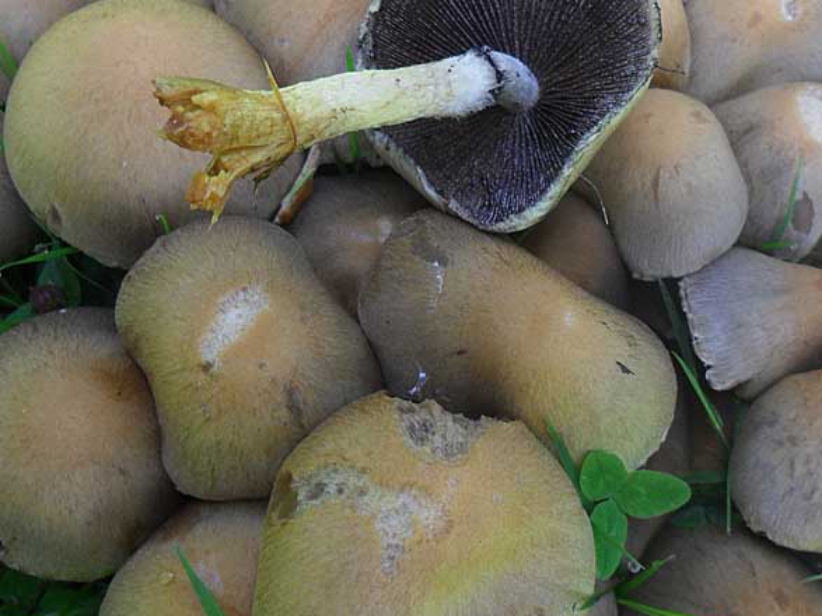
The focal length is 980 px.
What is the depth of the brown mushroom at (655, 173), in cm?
28.7
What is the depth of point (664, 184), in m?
0.266
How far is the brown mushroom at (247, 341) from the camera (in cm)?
25.2
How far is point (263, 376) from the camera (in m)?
0.231
